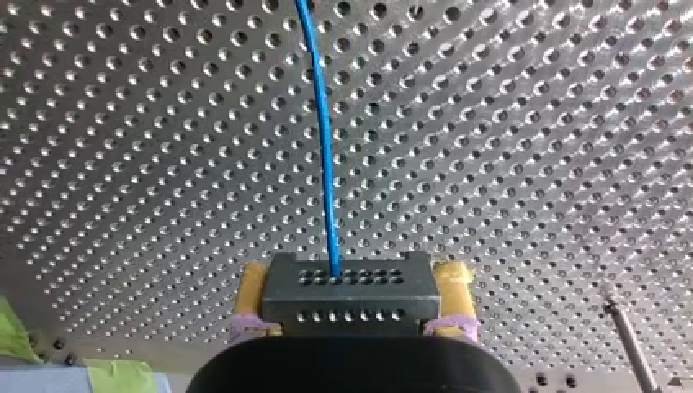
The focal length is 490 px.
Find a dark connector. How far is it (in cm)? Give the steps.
Pixel: (347, 284)
Edge pixels: (262, 293), (437, 293)
Size in the image = 437 − 262 = 175 px
Physical size ≈ 4.0 cm
Distance = focal length × physical size / size in the image = 490 × 4.0 / 175 = 11.2 cm
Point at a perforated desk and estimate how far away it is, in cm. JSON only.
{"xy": [505, 148], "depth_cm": 32.6}
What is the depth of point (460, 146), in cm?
32.7
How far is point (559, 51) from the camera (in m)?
0.28
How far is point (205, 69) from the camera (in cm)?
30.2
